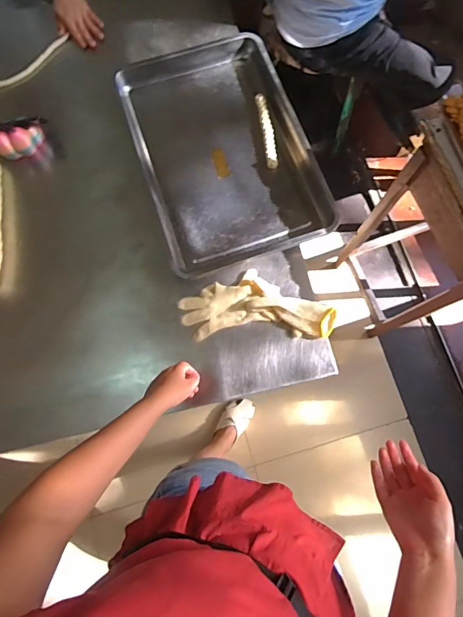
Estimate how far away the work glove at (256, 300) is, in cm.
80.3
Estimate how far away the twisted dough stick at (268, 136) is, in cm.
87.0
